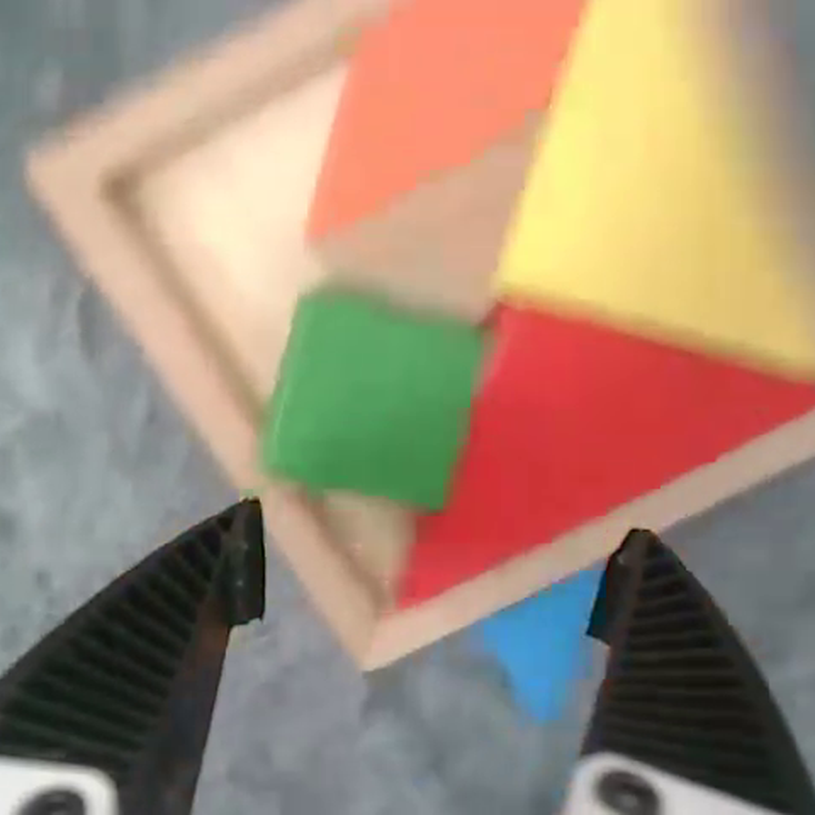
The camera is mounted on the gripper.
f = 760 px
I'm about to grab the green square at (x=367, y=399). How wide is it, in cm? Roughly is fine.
It's about 4 centimeters across.
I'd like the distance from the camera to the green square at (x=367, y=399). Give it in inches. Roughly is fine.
Roughly 6 inches from the viewpoint.
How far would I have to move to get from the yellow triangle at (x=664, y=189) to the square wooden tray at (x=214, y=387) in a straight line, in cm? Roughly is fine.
Straight line: 9 centimeters.
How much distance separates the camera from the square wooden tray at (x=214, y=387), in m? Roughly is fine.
Looks like 0.14 meters.
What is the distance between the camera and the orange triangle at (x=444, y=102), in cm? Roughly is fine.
Depth: 13 centimeters.
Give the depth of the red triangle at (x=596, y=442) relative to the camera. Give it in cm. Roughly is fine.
It's roughly 15 centimeters from the lens.
